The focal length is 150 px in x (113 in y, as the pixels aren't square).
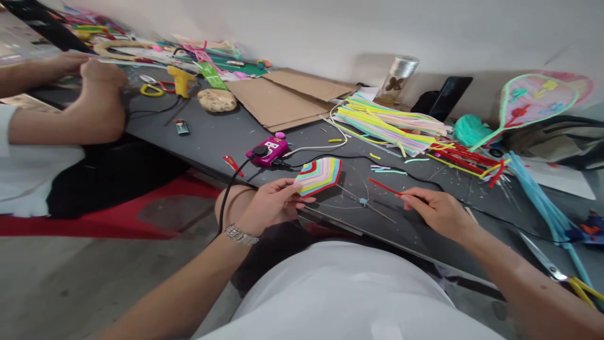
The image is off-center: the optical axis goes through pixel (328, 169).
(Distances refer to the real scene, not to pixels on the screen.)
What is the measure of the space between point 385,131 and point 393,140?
41mm

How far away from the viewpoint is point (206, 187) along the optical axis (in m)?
0.73

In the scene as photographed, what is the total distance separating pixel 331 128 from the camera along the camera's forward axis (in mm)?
478

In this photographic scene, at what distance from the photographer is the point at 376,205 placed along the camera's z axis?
13.36 inches

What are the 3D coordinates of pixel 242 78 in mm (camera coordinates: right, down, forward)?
(-317, -443, 565)

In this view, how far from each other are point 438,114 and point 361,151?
1.100ft

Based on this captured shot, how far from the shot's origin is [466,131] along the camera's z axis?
1.561 feet

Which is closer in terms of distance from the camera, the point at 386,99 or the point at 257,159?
the point at 257,159

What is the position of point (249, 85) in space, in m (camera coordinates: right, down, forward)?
(-0.279, -0.390, 0.543)

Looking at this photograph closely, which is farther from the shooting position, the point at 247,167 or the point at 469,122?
the point at 469,122

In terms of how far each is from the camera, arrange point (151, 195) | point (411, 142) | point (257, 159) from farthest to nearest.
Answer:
point (151, 195)
point (411, 142)
point (257, 159)

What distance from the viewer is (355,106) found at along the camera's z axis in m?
0.49

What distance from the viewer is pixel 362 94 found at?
21.80 inches

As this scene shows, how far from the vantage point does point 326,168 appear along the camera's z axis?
336mm

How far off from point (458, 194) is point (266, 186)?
448mm

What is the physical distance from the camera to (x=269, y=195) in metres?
0.27

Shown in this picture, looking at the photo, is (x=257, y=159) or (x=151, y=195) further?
(x=151, y=195)

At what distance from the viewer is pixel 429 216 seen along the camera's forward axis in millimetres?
236

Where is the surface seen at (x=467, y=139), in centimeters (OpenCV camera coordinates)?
(42.7, -12.1, 47.5)

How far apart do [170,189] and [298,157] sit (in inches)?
24.27

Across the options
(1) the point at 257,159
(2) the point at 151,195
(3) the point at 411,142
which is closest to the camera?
(1) the point at 257,159

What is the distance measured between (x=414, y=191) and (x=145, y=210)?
4.365 ft

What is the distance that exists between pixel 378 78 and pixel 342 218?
2.215 feet
